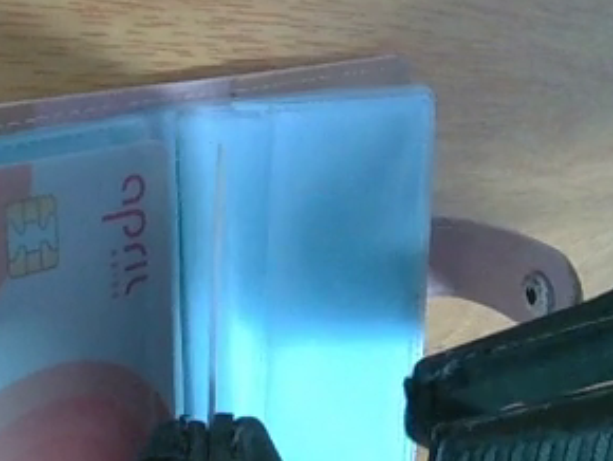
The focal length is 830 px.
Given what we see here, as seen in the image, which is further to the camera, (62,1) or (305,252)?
(305,252)

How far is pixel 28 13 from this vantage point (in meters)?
0.121

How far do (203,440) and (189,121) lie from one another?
0.066 metres

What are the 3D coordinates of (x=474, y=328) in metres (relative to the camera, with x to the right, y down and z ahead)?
(0.047, 0.028, 0.248)

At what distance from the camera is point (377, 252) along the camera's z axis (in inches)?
6.91

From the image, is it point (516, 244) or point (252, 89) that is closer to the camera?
point (252, 89)

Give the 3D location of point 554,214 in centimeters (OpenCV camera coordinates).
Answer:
(7.8, -0.6, 27.6)

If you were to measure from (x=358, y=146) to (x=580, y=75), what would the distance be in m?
0.135

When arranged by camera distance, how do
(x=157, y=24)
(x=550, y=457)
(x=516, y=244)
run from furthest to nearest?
(x=516, y=244)
(x=157, y=24)
(x=550, y=457)

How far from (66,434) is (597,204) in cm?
22.6

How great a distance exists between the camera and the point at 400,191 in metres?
0.177

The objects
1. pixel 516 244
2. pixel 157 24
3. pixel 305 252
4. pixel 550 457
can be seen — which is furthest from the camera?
pixel 516 244

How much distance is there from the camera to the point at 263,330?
158mm

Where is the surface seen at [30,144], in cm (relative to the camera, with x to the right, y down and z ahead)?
(-3.9, -1.2, 11.4)

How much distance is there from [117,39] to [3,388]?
59 mm

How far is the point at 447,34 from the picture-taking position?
0.210 m

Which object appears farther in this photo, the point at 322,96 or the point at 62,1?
the point at 322,96

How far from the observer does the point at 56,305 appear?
0.121m

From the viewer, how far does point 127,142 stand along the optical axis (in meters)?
0.127

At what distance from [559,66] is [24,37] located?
184 mm

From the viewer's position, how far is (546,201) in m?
0.270

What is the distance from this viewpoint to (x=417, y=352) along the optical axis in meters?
0.191

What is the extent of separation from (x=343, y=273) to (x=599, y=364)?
0.049 metres
